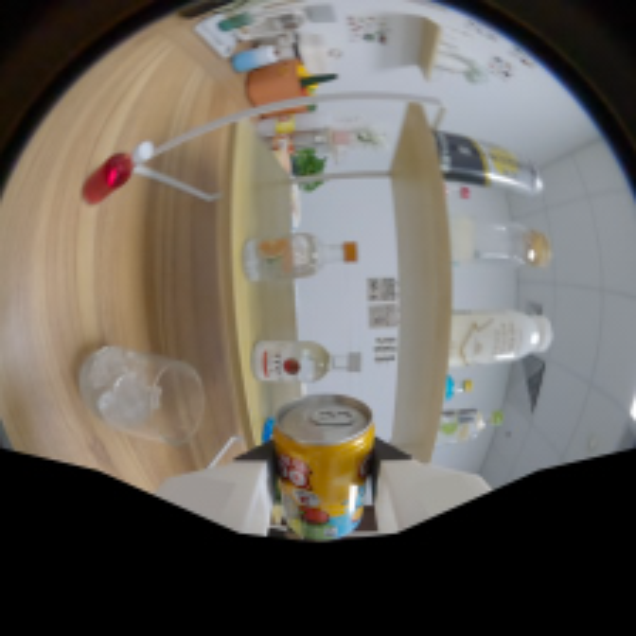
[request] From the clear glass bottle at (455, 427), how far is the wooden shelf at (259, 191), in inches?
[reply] The segment joining the clear glass bottle at (455, 427) and the wooden shelf at (259, 191) has a length of 12 inches.
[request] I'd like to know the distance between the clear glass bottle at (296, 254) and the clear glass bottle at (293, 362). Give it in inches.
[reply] The actual distance between the clear glass bottle at (296, 254) and the clear glass bottle at (293, 362) is close to 4 inches.
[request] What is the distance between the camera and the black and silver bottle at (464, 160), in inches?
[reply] The distance from the camera to the black and silver bottle at (464, 160) is 6 inches.
